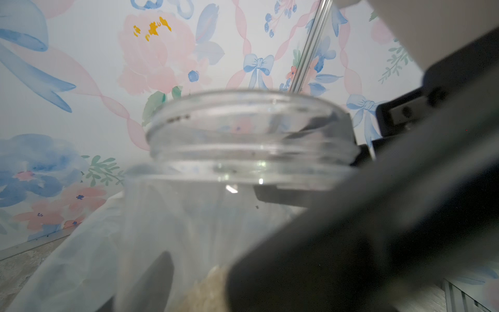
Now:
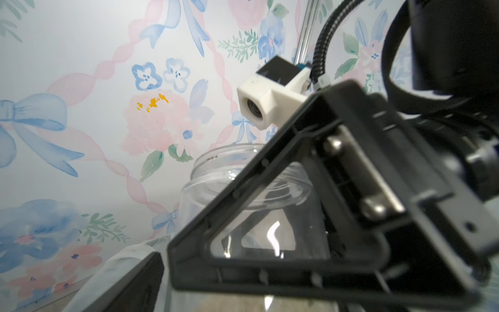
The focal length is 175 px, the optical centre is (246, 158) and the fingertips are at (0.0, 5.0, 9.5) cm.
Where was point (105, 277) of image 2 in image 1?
[106, 215]
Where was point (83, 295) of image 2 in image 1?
[82, 232]
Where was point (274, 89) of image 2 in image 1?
out of view
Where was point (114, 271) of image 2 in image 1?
[116, 210]
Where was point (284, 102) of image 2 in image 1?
out of view
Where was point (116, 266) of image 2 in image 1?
[118, 205]
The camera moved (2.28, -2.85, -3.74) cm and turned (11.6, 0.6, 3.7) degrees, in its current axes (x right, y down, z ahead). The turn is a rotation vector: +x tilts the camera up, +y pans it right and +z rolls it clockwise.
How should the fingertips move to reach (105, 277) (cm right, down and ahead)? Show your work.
Match in image 1: (106, 215)
Lens distortion: small, but non-square pixels can throw off triangulation
Depth: about 17.6 cm
Right of the camera: about -14.3 cm
Down from the camera: about 11.2 cm
From the fingertips = (right, down, depth) - fingertips = (-14.3, 11.2, 17.6) - (0.0, 5.0, 9.5) = (-14.3, 6.2, 8.1) cm
Between the fingers? no
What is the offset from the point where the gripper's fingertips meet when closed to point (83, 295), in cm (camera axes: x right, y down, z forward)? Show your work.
Match in image 1: (82, 232)
Lens distortion: small
Corrected for the turn = (82, 232) rotated by (-11.6, -0.6, -3.7) degrees = (65, 292)
Parallax in x = 65 - 83 = -18 px
Pixels from centre = 65 - 246 = -181 px
Depth = (focal length * move right - pixels from centre * move ahead) / parallax = (175 * 2.28 - (-181) * (-3.74)) / (-18) = (399 - 676.94) / (-18) = -277.94 / (-18) = 15.4 cm
Right of the camera: about -14.5 cm
Down from the camera: about 11.3 cm
From the fingertips = (right, down, depth) - fingertips = (-14.5, 11.3, 15.4) - (0.0, 5.0, 9.5) = (-14.5, 6.3, 5.9) cm
Between the fingers? no
